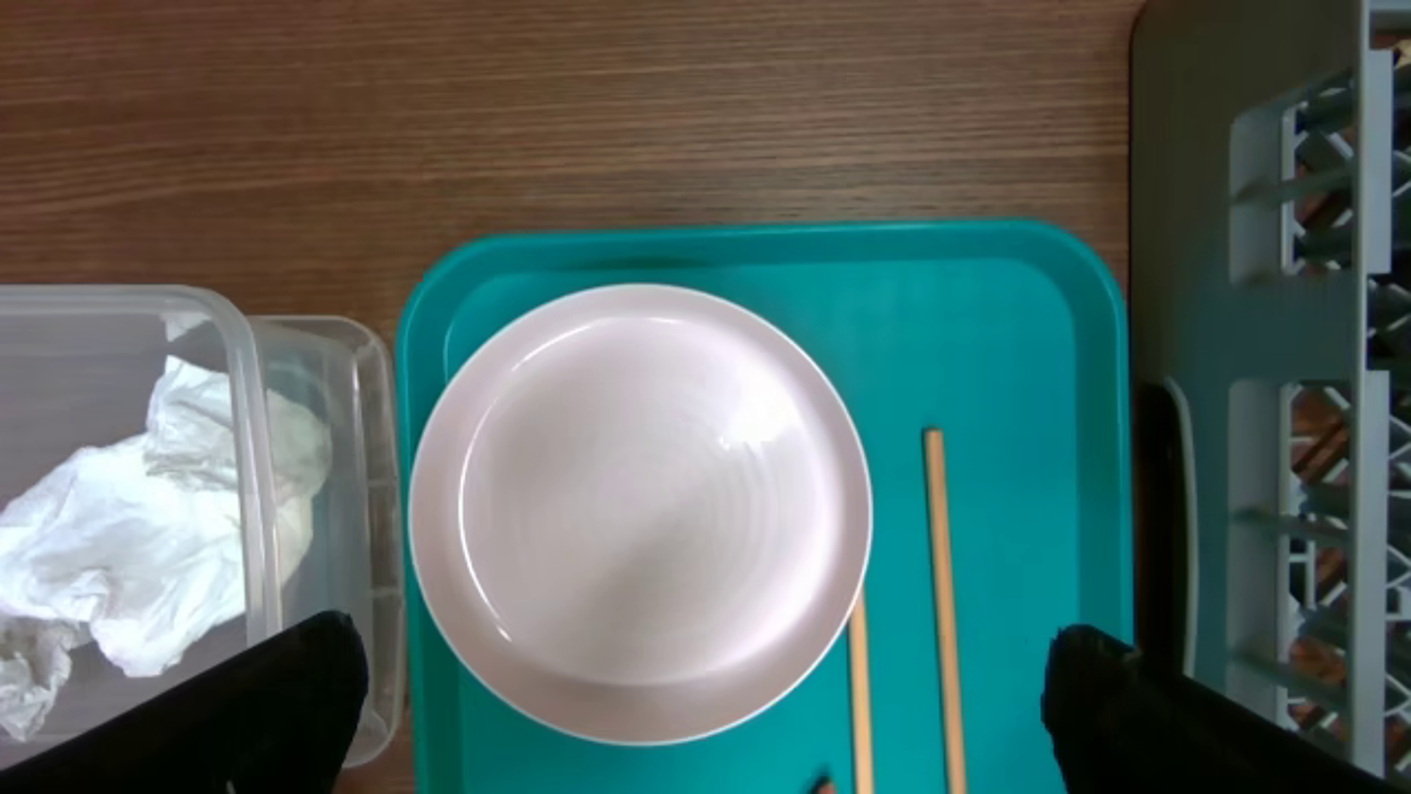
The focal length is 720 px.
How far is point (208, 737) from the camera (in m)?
0.067
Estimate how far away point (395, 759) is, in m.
0.309
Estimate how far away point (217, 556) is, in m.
0.276
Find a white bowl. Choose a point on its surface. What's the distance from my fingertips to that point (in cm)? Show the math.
Where the fingertips would meet: pixel (701, 652), depth ≈ 9.5 cm
White bowl: pixel (644, 492), depth ≈ 30.5 cm
Forward = object depth − fingertip depth = 30.5 − 9.5 = 21.0 cm
Right of the fingertips ≈ -2.6 cm
Down from the fingertips ≈ 0.6 cm
Straight-line distance = √(forward² + right² + down²) = √(21.0² + (-2.6)² + 0.6²) = 21.2 cm
